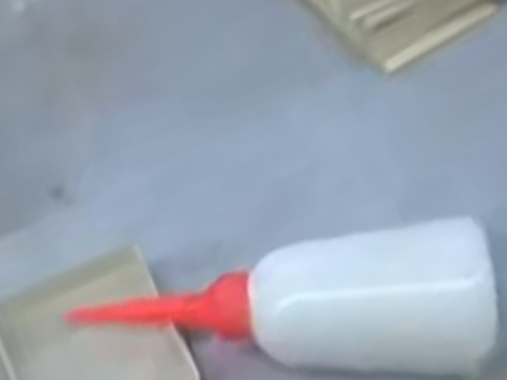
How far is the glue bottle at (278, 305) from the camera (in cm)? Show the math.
Endpoints: (67, 321), (489, 253)
Physical size ≈ 17.7 cm
Size in the image = sqrt((489 - 67)^2 + (321 - 253)^2) = 427 px
Focal length ≈ 1200 px
Depth = focal length * physical size / size in the image = 1200 * 17.7 / 427 = 49.7 cm
